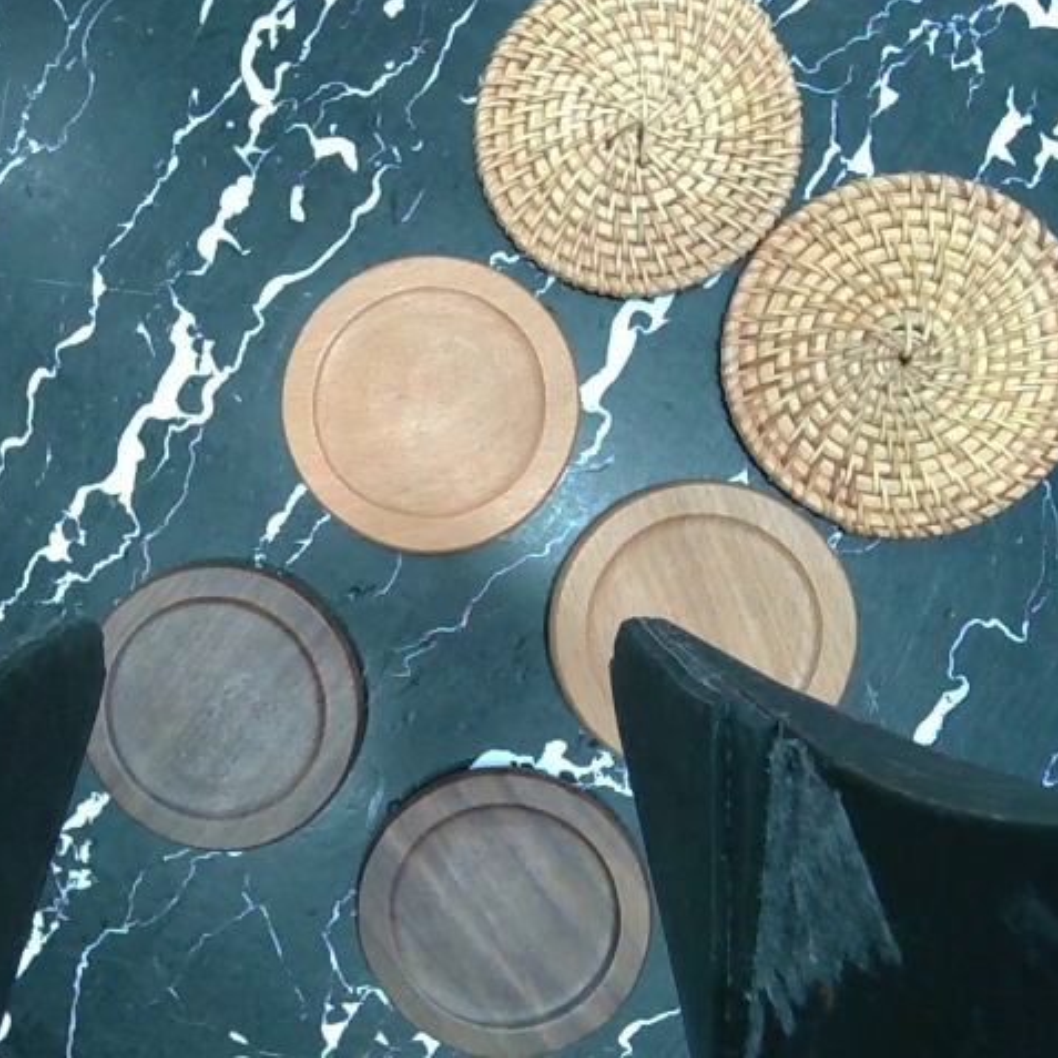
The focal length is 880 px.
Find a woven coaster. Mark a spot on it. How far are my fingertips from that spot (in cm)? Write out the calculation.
Where the fingertips would meet: pixel (355, 632), depth ≈ 14.9 cm
Woven coaster: pixel (912, 331), depth ≈ 25.5 cm
Ahead = object depth − fingertip depth = 25.5 − 14.9 = 10.6 cm
Right of the fingertips ≈ 15.8 cm
Down from the fingertips ≈ -7.6 cm
Distance = √(ahead² + right² + down²) = √(10.6² + 15.8² + (-7.6)²) = 20.5 cm
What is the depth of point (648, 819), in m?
0.129
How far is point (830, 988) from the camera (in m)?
0.079
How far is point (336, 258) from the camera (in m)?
0.271
